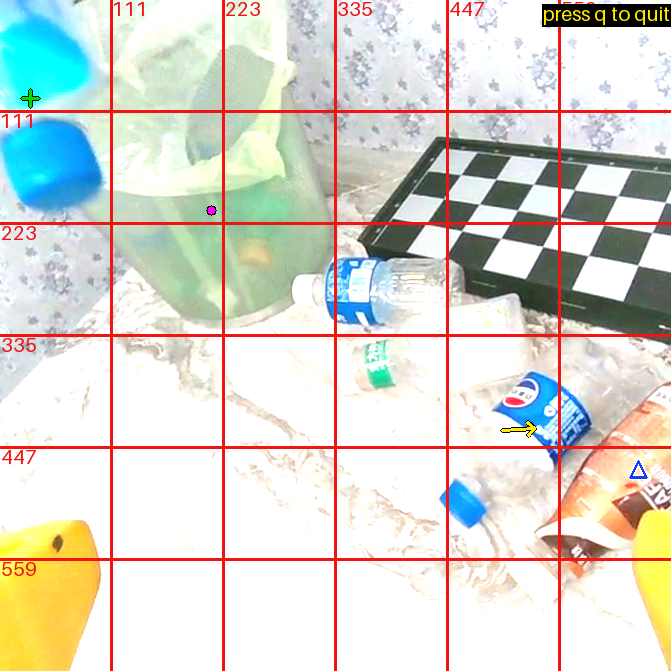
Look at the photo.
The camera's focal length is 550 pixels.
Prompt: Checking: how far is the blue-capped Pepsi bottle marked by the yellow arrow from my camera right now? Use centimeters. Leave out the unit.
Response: 36.4

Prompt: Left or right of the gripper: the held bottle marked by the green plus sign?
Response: left

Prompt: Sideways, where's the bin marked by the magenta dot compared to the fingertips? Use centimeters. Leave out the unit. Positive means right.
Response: -12.5

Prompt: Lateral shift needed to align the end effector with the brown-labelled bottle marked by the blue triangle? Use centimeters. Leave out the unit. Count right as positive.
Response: +16.9

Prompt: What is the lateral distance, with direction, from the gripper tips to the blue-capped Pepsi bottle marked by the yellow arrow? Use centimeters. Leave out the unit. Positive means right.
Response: +11.7

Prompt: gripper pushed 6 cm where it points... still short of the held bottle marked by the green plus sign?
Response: Yes

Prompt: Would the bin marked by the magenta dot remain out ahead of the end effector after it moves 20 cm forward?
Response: Yes

